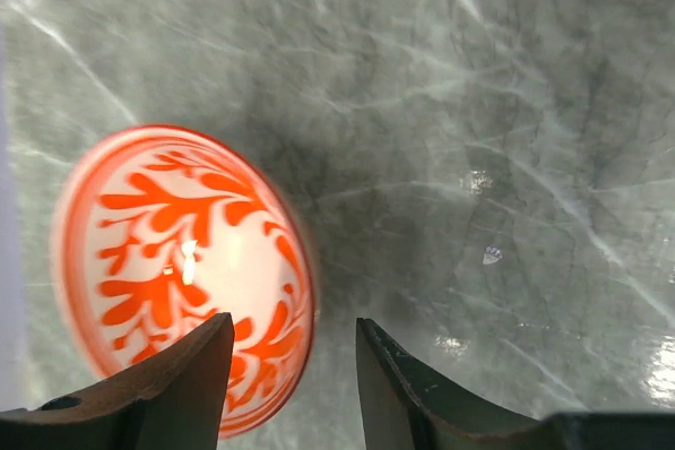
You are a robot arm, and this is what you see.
if the hand moves 30 mm straight ahead, does it still fall short of the red coral-patterned bowl located at (173, 234) Yes
Need the left-right offset of the red coral-patterned bowl located at (173, 234) wrt the fingertips. Measure in millimetres. left: 57
